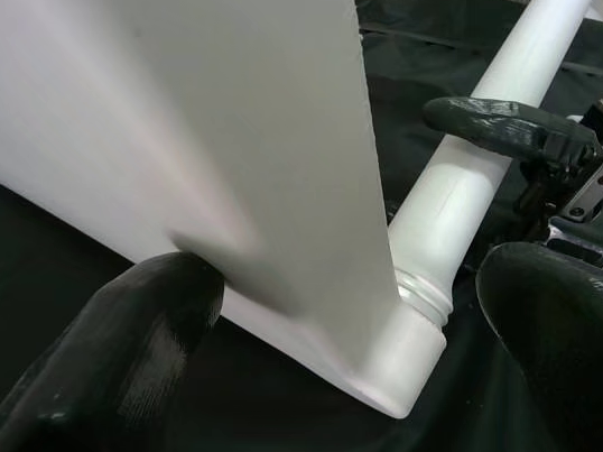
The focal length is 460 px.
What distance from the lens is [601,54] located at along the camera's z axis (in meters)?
0.43

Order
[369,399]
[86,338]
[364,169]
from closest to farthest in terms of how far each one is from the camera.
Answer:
1. [86,338]
2. [364,169]
3. [369,399]

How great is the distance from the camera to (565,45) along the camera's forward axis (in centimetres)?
23.9

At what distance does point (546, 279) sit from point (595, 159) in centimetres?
12.7

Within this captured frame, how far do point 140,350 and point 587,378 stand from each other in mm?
64

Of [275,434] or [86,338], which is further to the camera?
[275,434]

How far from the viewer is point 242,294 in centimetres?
10.9

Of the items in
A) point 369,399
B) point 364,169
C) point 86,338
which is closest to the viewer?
point 86,338

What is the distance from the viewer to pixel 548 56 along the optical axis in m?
0.23

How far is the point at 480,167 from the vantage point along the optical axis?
193mm

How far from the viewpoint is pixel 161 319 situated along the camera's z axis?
7.0 cm

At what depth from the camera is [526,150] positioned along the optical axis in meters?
0.18

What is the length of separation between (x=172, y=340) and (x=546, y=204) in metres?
0.18

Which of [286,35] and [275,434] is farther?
[275,434]

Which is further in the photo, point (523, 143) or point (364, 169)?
point (523, 143)

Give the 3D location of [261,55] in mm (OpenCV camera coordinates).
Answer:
(-5, -23, 61)

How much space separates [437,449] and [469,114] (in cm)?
13.4

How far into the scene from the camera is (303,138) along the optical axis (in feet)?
0.24

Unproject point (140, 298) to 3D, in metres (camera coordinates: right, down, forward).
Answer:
(-0.024, 0.011, 0.070)

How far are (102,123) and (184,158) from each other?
16 millimetres

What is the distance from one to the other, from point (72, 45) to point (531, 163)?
0.605 ft

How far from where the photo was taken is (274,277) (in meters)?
0.09

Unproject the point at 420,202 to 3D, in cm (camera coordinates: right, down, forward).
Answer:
(5.0, -1.0, 19.0)
